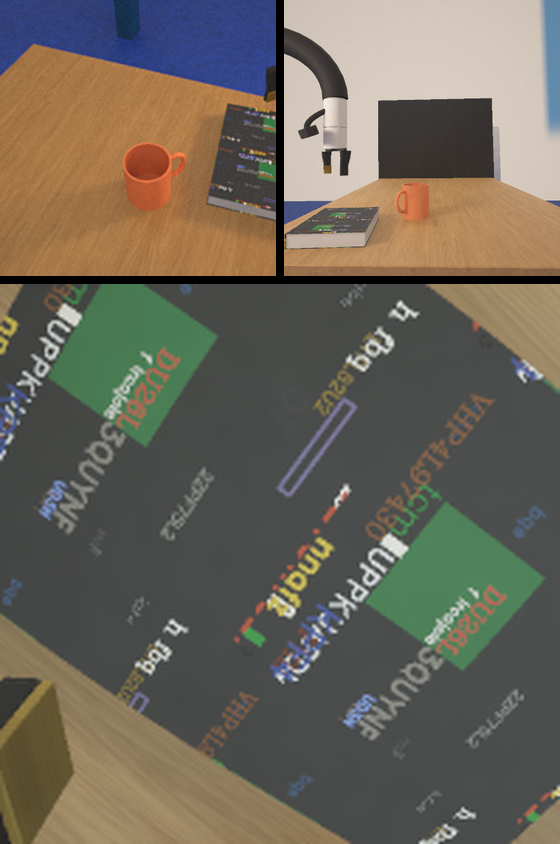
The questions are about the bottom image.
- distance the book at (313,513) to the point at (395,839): 0.121 m
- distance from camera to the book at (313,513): 0.208 m
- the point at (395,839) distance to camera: 0.243 m
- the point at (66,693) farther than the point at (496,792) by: 0.050 m
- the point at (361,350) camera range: 0.191 m
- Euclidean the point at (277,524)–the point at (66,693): 0.126 m
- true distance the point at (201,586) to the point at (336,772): 0.077 m
